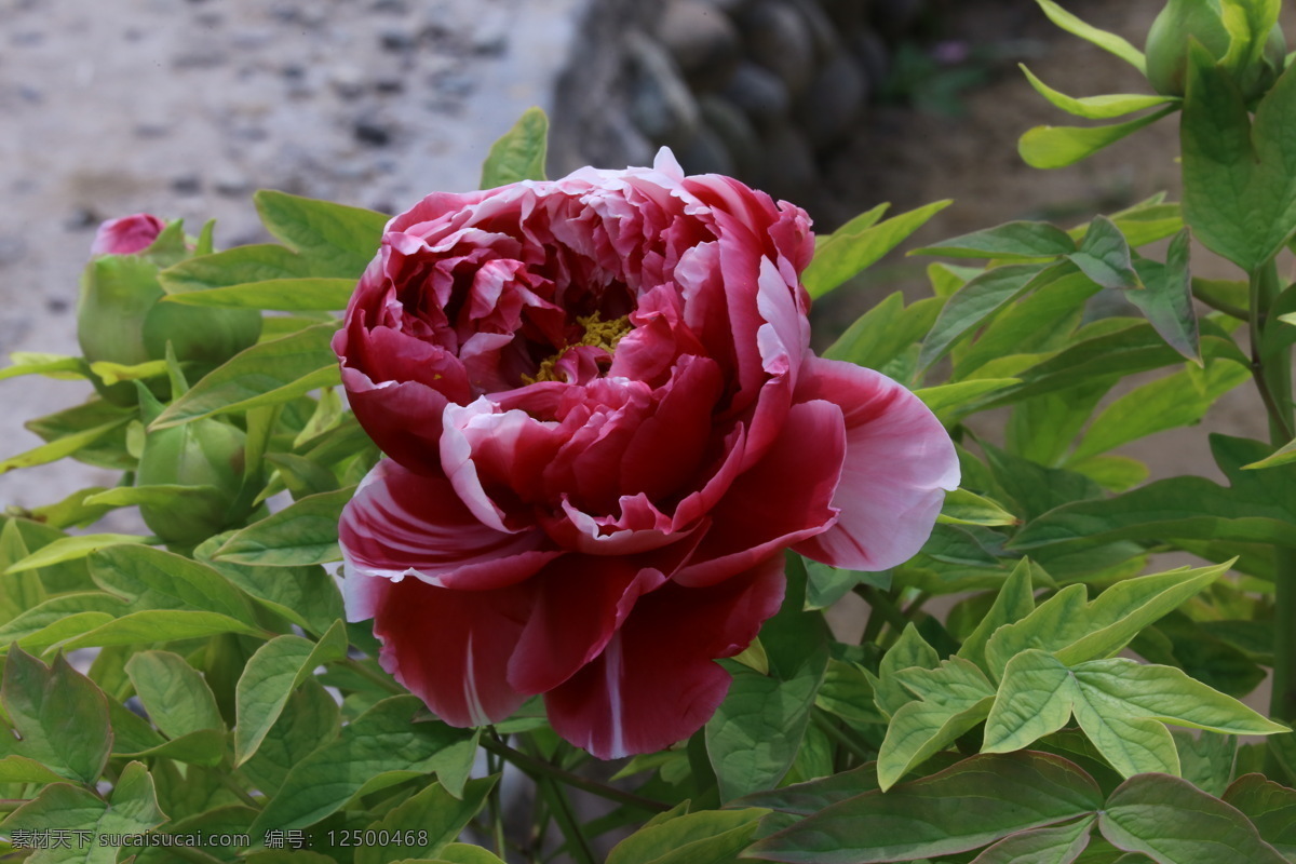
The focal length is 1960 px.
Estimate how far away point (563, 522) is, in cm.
45.5
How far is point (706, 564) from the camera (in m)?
0.45
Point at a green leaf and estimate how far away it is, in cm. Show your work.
Position in the image: (1096, 617)
Edges: (985, 656), (1229, 563)
Apparent span = sqrt((1229 - 985)^2 + (656 - 563)^2) = 261 px
Actual span ≈ 6.3 cm
Distance = focal length * actual span / apparent span = 1960 * 6.3 / 261 = 47.3 cm
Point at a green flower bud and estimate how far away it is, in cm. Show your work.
Position in the image: (140, 309)
Edges: (92, 252), (219, 364)
Apparent span = sqrt((219 - 92)^2 + (364 - 252)^2) = 169 px
Actual span ≈ 5.3 cm
Distance = focal length * actual span / apparent span = 1960 * 5.3 / 169 = 61.5 cm
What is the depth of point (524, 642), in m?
0.47
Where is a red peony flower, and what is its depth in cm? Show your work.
Position in the image: (608, 447)
Edges: (385, 649), (810, 251)
Apparent span = sqrt((810 - 385)^2 + (649 - 251)^2) = 582 px
Actual span ≈ 13.9 cm
Distance = focal length * actual span / apparent span = 1960 * 13.9 / 582 = 46.8 cm
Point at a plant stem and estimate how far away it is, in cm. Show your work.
Position in the image: (569, 778)
Edges: (481, 744), (665, 811)
Apparent span = sqrt((665 - 481)^2 + (811 - 744)^2) = 196 px
Actual span ≈ 5.4 cm
Distance = focal length * actual span / apparent span = 1960 * 5.4 / 196 = 54.0 cm
